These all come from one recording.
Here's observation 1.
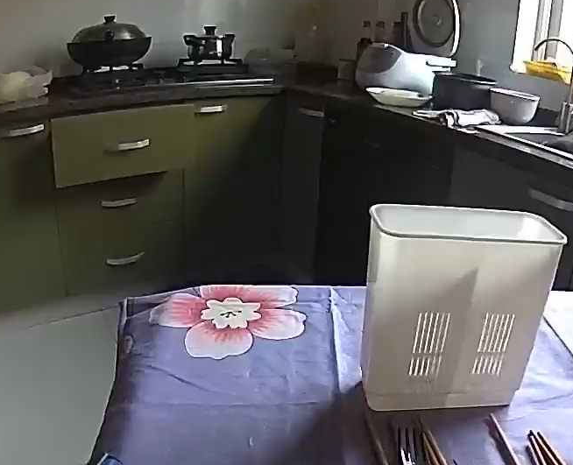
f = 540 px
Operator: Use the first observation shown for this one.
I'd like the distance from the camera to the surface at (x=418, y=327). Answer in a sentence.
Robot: The distance from the camera to the surface at (x=418, y=327) comes out to 38.5 cm.
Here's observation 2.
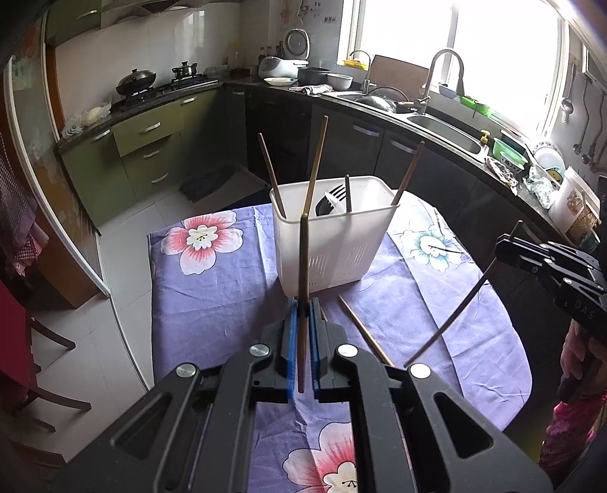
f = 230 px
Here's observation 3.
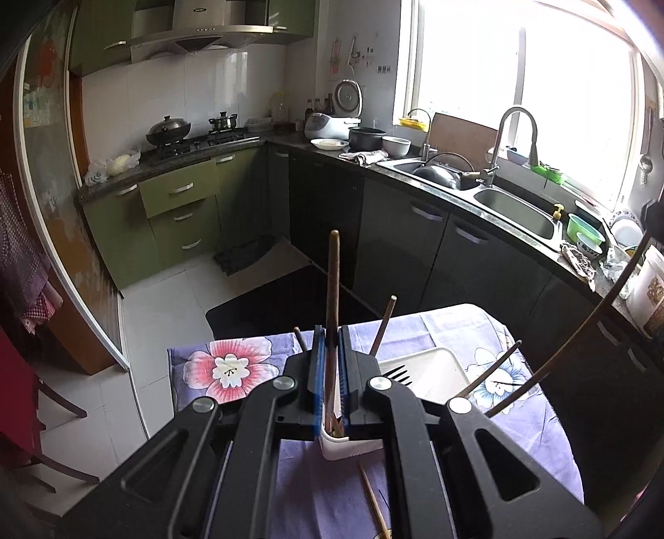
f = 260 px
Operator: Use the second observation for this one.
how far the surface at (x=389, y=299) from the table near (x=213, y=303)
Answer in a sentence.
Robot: The distance separating the surface at (x=389, y=299) and the table near (x=213, y=303) is roughly 27.3 cm.
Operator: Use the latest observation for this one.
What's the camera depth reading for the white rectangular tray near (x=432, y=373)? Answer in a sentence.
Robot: The camera sees the white rectangular tray near (x=432, y=373) at a depth of 22.0 cm.
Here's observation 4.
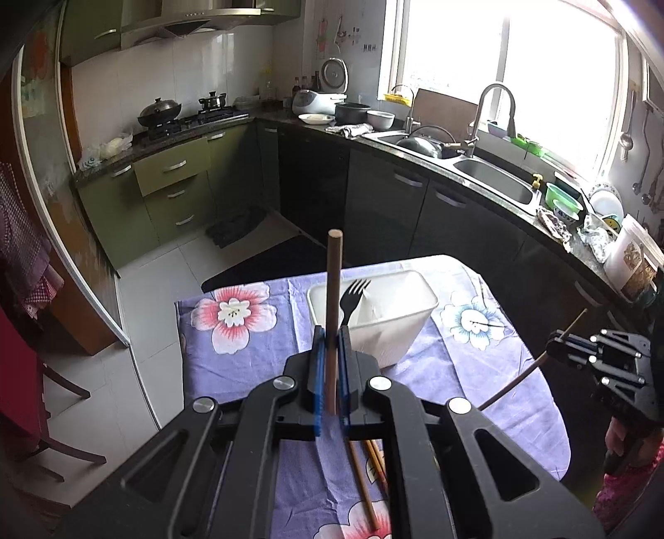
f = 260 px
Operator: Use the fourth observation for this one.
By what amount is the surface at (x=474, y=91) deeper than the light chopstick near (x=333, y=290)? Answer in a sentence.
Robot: The surface at (x=474, y=91) is more remote from the camera than the light chopstick near (x=333, y=290) by 87.6 cm.
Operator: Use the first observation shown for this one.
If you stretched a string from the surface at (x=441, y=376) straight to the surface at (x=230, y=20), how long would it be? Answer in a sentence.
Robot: Going straight from the surface at (x=441, y=376) to the surface at (x=230, y=20) covers 227.6 cm.
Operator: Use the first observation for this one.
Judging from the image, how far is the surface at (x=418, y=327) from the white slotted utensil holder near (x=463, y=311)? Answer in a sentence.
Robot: The surface at (x=418, y=327) and the white slotted utensil holder near (x=463, y=311) sit about 3.5 cm from each other.
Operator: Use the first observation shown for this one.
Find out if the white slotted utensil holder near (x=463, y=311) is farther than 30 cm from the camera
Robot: Yes
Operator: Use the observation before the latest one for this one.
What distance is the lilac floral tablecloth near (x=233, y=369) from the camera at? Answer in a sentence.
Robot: Seen from the camera, the lilac floral tablecloth near (x=233, y=369) lies at a depth of 37.0 cm.
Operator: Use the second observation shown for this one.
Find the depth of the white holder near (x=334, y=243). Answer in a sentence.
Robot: The white holder near (x=334, y=243) is at a depth of 26.6 cm.
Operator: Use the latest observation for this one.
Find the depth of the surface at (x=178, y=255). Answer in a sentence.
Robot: Seen from the camera, the surface at (x=178, y=255) lies at a depth of 158.4 cm.
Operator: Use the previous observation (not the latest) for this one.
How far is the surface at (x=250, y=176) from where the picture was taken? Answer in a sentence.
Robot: Relative to the camera, the surface at (x=250, y=176) sits at a depth of 157.1 cm.
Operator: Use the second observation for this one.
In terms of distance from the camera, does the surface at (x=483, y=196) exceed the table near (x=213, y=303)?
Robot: Yes
